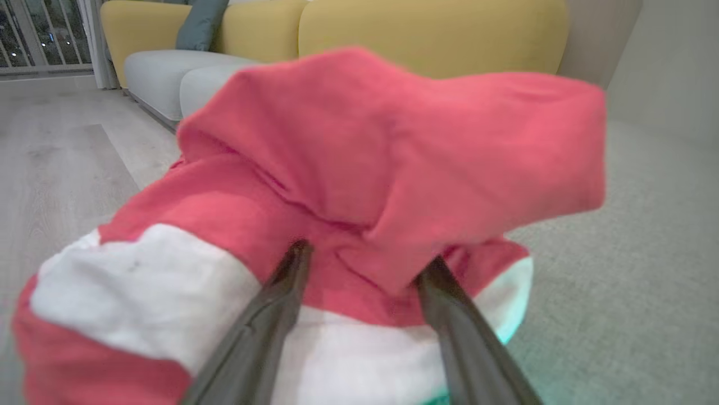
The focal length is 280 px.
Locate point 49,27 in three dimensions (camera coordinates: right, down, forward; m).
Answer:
(-3.012, -1.728, 2.537)

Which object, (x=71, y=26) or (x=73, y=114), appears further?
(x=71, y=26)

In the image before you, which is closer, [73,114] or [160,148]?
[160,148]

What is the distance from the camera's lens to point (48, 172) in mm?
1085

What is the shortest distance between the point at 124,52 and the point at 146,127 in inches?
38.72

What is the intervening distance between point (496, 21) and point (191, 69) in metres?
1.231

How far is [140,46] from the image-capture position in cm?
207.9

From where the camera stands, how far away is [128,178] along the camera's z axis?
1.055 m

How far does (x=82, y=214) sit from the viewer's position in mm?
834

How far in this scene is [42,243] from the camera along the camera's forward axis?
70.8 cm

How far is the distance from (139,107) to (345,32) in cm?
175.8

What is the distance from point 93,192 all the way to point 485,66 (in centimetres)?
141.6

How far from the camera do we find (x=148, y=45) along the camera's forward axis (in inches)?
82.51

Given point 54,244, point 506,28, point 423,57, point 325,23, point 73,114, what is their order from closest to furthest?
point 54,244 < point 506,28 < point 423,57 < point 325,23 < point 73,114

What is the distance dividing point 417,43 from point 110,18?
2333 millimetres

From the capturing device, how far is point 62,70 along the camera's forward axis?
2671mm

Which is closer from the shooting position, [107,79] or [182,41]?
[182,41]

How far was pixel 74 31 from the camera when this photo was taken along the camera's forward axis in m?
2.672

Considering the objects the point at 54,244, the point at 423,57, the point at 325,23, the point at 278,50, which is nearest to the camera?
the point at 54,244

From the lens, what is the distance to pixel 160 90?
4.320 ft

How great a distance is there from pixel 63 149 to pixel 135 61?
759 millimetres

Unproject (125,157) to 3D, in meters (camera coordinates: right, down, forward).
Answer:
(-1.044, -0.211, 1.237)

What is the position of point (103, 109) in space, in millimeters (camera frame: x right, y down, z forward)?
(-1860, -692, 1989)
